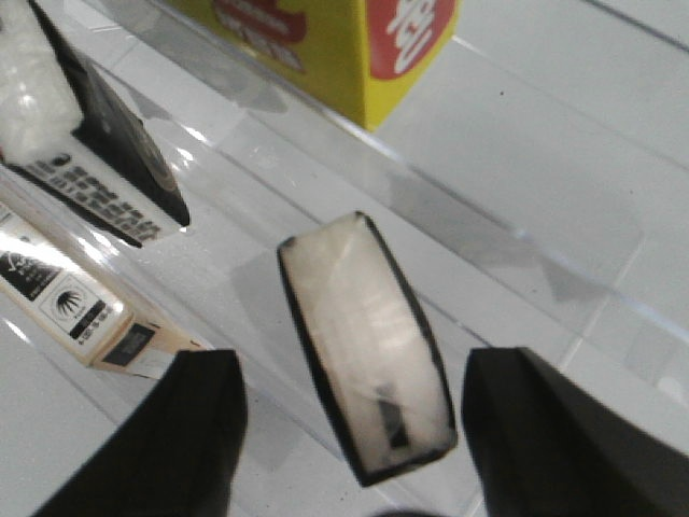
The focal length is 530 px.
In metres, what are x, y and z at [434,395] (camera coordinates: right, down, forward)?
(0.019, 0.030, 0.106)

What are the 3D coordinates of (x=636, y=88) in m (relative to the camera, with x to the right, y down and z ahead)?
(0.165, -0.088, 0.299)

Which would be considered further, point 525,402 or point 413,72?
point 413,72

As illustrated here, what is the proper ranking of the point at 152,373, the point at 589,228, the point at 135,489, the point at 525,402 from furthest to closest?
1. the point at 589,228
2. the point at 152,373
3. the point at 525,402
4. the point at 135,489

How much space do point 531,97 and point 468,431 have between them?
23.8 cm

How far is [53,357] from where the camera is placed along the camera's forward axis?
26.4 centimetres

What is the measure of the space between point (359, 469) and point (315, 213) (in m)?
0.19

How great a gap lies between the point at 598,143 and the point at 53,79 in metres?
0.26

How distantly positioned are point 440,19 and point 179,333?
0.16 meters

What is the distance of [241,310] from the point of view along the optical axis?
266 millimetres

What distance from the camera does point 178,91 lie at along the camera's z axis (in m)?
0.31

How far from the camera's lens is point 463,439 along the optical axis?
24.4 centimetres

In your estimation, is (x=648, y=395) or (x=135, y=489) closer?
(x=135, y=489)

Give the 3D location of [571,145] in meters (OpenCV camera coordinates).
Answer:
(0.125, -0.054, 0.289)

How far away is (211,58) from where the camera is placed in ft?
0.47

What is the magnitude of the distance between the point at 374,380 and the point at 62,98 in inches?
4.10

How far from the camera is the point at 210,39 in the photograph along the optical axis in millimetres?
134

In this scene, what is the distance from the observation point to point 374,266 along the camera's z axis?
11.5 cm

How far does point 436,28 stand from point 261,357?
0.599 feet

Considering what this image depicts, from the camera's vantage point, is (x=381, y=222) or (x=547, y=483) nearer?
(x=547, y=483)

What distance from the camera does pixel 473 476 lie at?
238 mm

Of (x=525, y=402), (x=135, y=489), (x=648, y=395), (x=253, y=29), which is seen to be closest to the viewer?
(x=135, y=489)

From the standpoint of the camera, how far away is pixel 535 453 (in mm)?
85
